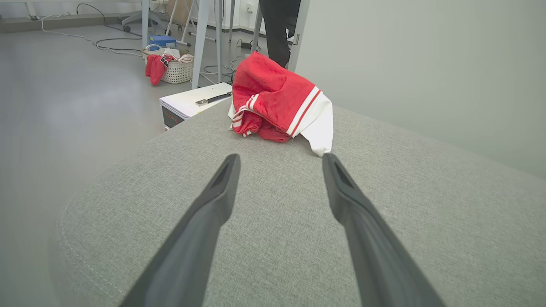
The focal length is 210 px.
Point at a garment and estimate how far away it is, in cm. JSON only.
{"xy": [281, 107], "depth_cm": 29.6}
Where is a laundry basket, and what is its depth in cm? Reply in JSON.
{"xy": [179, 71], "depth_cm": 123.9}
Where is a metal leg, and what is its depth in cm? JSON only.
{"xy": [232, 16], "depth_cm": 231.8}
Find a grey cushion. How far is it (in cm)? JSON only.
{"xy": [459, 205], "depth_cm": 26.7}
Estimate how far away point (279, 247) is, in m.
0.20
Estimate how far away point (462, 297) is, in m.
0.18
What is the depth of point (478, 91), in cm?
53.2
